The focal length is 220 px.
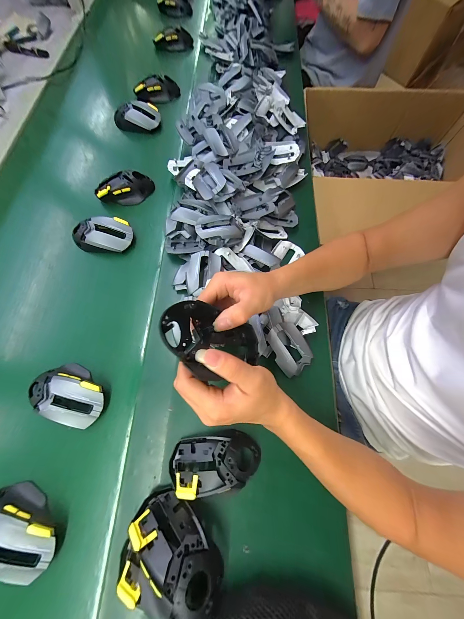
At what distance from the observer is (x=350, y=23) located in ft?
2.001

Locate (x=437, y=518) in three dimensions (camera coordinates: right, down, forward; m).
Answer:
(0.209, 0.213, 0.222)

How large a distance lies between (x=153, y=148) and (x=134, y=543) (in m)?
0.764

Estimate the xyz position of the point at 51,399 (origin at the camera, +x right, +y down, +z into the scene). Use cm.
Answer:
(-25.2, 12.6, 30.4)

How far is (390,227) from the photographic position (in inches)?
13.05

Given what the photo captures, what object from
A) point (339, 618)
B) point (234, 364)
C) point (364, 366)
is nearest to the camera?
point (234, 364)

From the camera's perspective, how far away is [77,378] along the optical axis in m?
0.317

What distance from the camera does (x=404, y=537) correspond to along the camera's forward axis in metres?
0.237

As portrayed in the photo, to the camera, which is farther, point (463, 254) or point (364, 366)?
point (364, 366)

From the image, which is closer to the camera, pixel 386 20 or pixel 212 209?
pixel 212 209

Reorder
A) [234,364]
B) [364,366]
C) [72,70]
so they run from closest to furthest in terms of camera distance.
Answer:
1. [234,364]
2. [364,366]
3. [72,70]

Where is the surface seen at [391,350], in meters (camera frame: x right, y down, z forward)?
(0.257, 0.066, 0.351)

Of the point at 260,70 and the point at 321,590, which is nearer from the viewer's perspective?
the point at 321,590

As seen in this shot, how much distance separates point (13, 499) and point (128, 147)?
75.0 centimetres

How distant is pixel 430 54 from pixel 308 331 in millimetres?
2309

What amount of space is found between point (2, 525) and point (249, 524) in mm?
292

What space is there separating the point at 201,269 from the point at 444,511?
1.394ft

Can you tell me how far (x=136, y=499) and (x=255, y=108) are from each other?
0.763m

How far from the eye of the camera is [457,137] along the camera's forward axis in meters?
0.672

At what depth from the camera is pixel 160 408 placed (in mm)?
323

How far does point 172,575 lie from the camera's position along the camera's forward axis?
22.1cm

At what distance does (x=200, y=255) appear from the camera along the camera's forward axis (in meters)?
0.380

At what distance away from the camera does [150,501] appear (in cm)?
27.2
